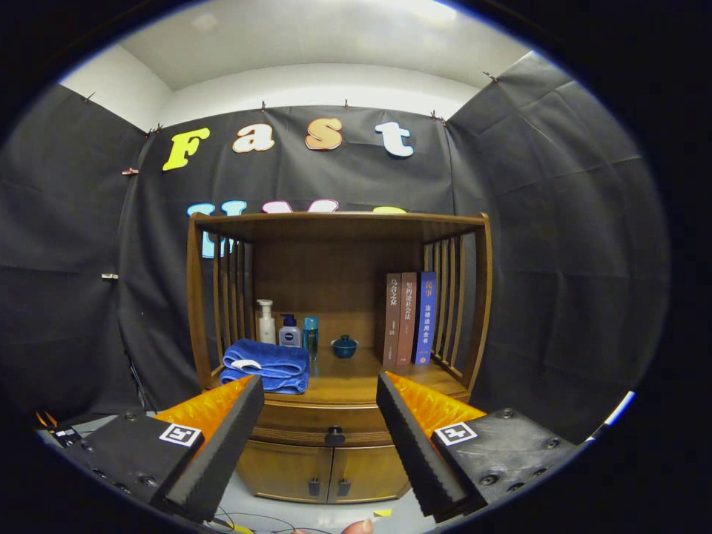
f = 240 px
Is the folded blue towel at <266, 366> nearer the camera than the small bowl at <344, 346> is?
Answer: Yes.
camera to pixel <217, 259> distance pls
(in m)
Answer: About 0.468 m.
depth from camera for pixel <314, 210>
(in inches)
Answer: About 42.8 in.
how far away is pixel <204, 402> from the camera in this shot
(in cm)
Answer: About 8.4 cm.
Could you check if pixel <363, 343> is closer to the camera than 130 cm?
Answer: Yes.
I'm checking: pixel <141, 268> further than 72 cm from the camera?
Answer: Yes.
